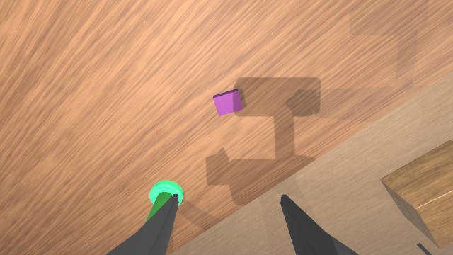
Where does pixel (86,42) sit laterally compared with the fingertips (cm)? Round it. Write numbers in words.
Left twenty-eight centimetres

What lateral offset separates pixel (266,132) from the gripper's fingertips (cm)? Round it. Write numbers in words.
Right ten centimetres

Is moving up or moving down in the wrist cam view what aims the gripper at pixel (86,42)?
Up

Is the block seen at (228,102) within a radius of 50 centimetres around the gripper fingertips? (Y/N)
Y

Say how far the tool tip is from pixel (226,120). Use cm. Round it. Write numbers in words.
Thirty-one centimetres

